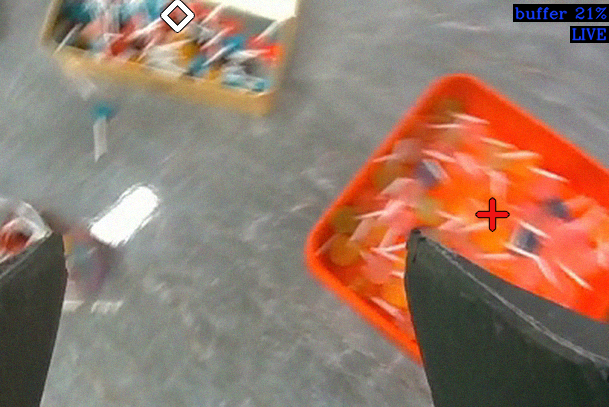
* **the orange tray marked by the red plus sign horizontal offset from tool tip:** right by 19.5 centimetres
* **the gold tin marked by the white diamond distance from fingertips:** 40.2 centimetres
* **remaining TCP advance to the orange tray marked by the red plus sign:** 18.9 centimetres
